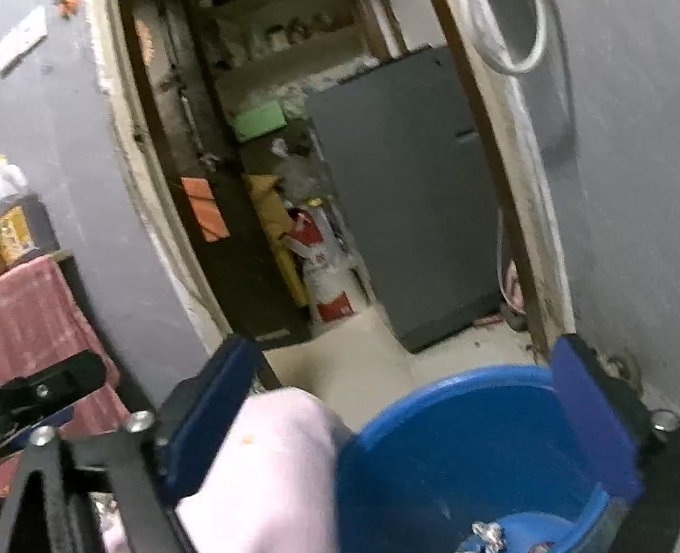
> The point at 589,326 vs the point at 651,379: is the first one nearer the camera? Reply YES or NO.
NO.
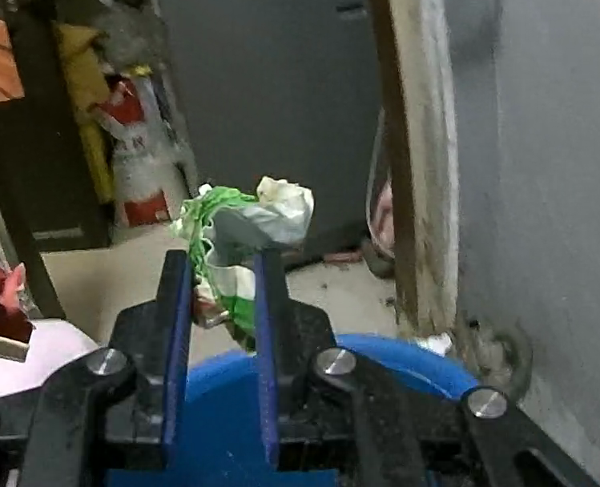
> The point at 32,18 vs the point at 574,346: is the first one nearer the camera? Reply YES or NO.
NO.
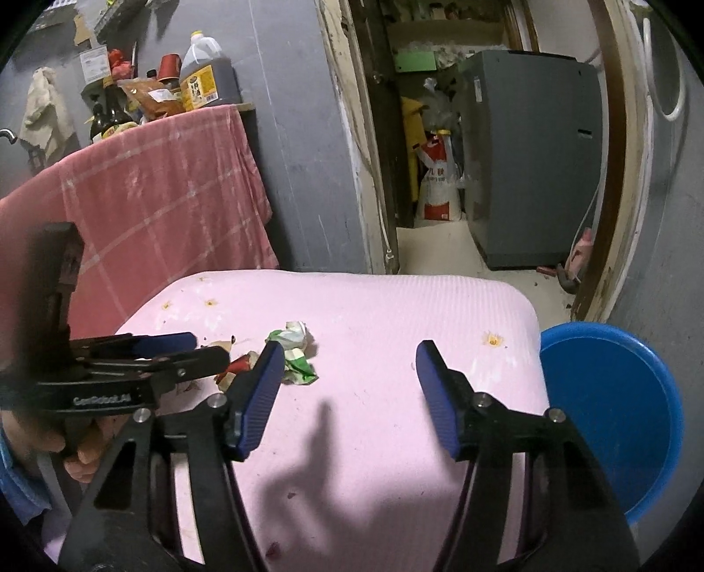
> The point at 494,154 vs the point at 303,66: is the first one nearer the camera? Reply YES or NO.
NO.
